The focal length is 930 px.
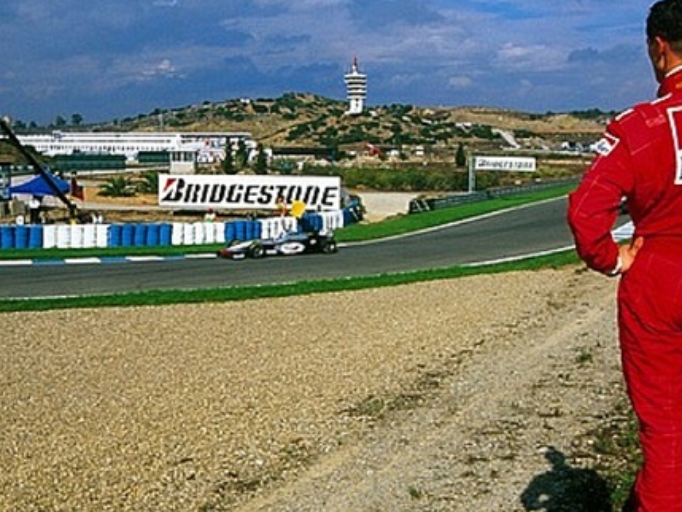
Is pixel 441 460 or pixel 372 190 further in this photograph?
pixel 372 190

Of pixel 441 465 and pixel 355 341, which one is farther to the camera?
pixel 355 341

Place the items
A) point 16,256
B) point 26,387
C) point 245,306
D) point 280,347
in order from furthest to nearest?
point 16,256 > point 245,306 > point 280,347 > point 26,387

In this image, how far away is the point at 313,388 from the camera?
10.4m

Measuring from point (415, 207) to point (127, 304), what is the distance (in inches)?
1311

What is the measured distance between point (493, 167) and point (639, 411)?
64.1 meters

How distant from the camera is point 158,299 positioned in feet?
63.7

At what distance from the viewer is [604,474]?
6.34m

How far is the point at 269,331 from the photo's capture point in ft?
48.4

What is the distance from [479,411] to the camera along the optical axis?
8665 mm

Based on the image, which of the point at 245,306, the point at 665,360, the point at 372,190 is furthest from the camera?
the point at 372,190

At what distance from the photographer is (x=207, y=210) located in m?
44.1

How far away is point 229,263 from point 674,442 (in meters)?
25.3

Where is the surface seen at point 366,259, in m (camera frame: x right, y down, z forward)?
(0.78, 0.12, 28.68)

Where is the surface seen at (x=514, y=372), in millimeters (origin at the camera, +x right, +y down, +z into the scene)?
(1931, 1302, 10380)

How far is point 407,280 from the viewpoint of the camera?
2220 centimetres

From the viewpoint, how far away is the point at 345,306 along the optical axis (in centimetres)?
1763

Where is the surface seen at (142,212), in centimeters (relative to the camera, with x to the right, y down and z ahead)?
(-1006, -222, 4743)

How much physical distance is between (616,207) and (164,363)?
9486 mm

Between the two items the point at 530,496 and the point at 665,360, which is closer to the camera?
the point at 665,360

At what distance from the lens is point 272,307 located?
17.8m

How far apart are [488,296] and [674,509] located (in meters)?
14.3

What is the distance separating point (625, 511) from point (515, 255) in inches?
989
